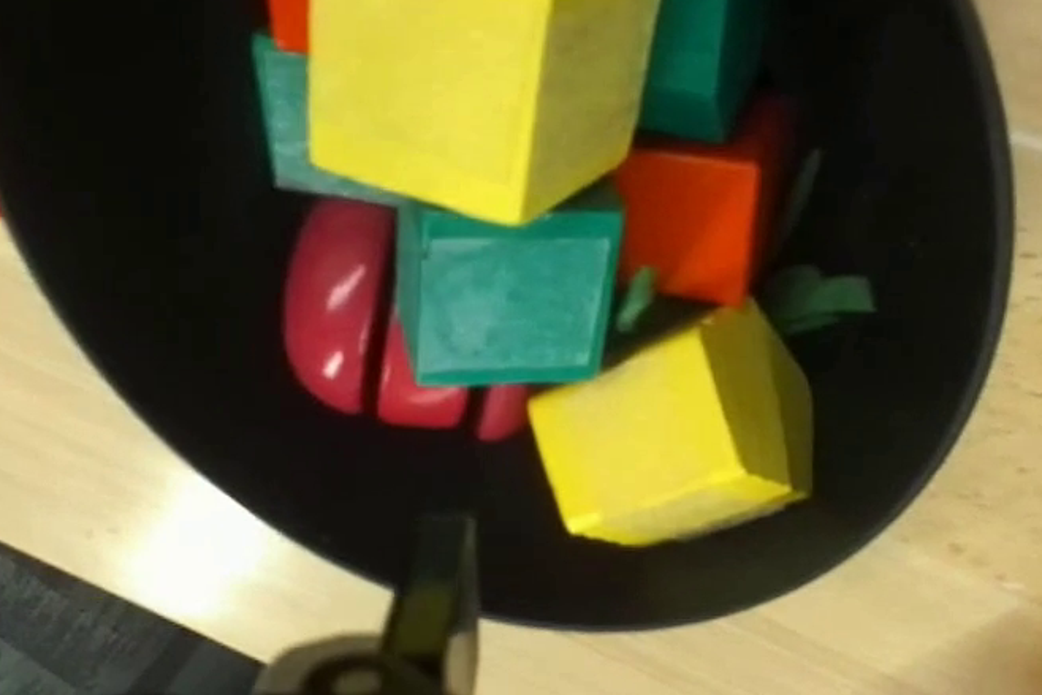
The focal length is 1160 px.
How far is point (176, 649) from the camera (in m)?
2.012
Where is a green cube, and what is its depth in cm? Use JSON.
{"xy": [705, 43], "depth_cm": 17.5}
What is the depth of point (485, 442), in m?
0.239
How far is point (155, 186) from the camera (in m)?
0.226
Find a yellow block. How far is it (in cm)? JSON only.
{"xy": [479, 35], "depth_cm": 15.1}
